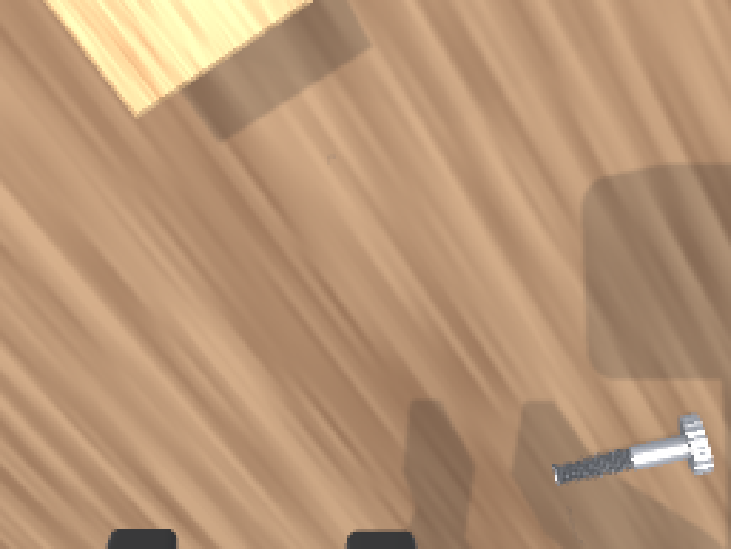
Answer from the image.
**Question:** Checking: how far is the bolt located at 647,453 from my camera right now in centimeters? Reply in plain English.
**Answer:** The bolt located at 647,453 sits 28cm from the camera.

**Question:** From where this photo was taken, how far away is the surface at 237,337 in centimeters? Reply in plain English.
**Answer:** The depth of the surface at 237,337 is 27cm.

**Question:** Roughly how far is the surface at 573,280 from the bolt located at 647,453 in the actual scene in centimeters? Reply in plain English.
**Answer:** Straight-line distance, the surface at 573,280 to the bolt located at 647,453: 5cm.

